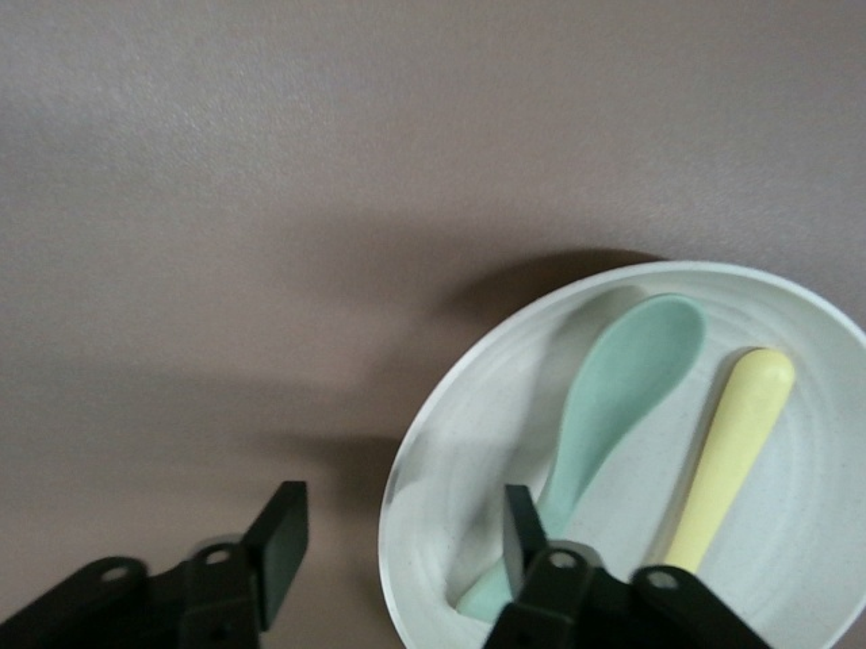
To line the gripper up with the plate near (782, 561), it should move 16 cm to the right and 4 cm down.
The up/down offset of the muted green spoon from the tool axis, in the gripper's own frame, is 5 cm up.
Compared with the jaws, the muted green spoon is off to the right.
